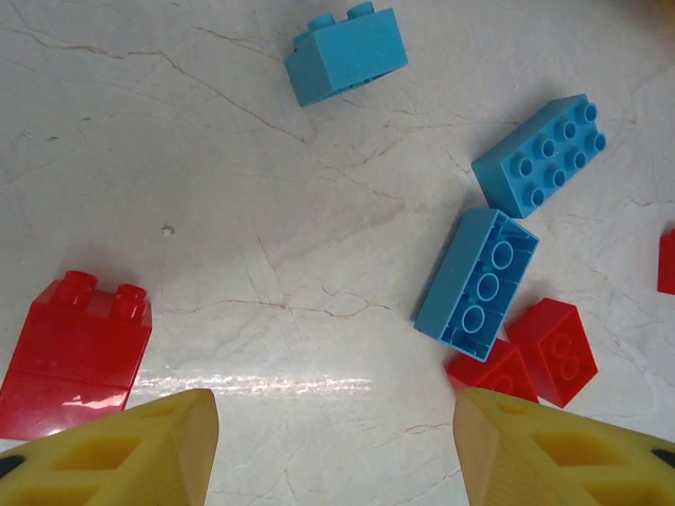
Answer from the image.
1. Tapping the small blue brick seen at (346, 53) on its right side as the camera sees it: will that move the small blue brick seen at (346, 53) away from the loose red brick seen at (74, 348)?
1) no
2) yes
1
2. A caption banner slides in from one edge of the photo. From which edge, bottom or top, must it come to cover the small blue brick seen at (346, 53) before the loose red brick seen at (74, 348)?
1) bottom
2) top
2
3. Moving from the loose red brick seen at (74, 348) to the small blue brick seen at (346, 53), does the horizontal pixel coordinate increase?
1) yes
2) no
1
